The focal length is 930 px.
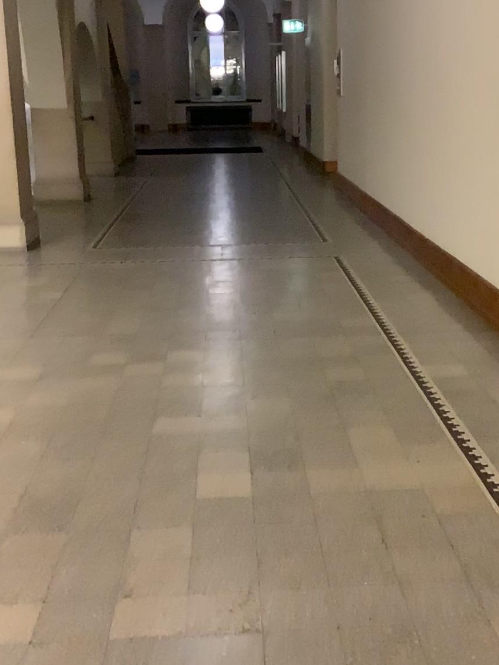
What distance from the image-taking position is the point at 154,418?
3.98 meters

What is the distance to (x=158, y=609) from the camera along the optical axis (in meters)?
2.58

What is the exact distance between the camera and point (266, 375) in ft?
14.7

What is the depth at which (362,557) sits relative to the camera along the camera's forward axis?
2819mm

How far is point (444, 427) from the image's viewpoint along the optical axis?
3.78 meters

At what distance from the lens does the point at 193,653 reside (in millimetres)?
2391

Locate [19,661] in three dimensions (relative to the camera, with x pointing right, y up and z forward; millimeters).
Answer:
(-566, -812, 2374)

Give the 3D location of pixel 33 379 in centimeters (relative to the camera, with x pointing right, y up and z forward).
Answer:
(-103, -22, 448)

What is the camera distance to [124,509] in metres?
3.16

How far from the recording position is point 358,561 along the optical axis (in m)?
2.80

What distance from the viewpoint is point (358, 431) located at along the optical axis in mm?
3783

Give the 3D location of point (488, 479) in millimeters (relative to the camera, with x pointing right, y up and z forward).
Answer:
(848, -522, 3294)
